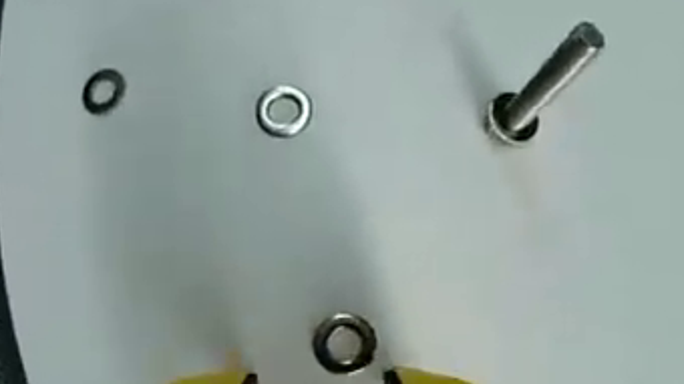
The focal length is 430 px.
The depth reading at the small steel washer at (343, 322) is 0.129 m.
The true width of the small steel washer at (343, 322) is 0.020 m.
